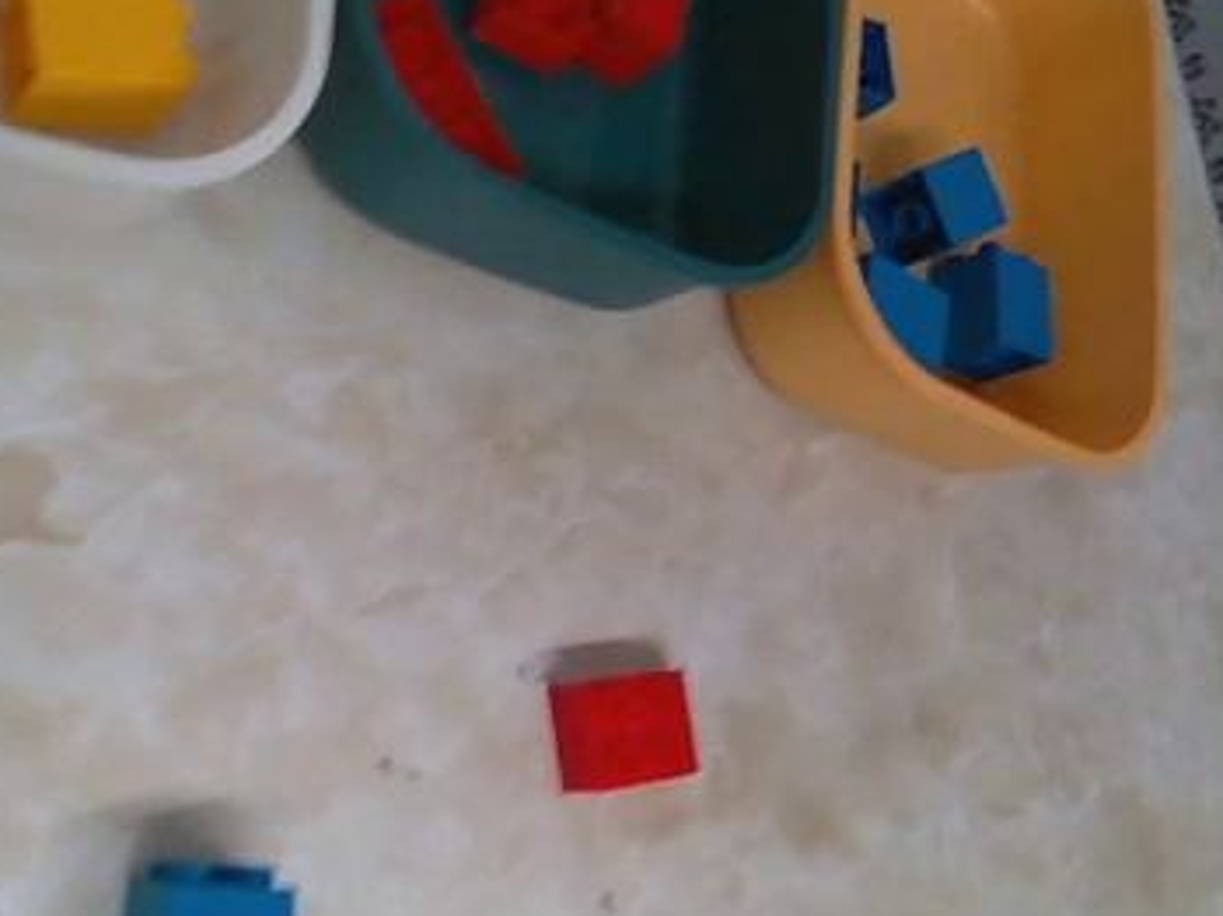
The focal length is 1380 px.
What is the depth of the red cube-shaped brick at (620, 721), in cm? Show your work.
Actual size: about 3.0 cm
Endpoints: (614, 680), (631, 783)
Size in pixels = sqrt((631 - 614)^2 + (783 - 680)^2) = 104 px
Depth = focal length * actual size / size in pixels = 1380 * 3.0 / 104 = 39.8 cm
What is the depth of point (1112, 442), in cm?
47.6
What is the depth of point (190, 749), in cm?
34.8
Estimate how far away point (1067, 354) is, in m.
0.520
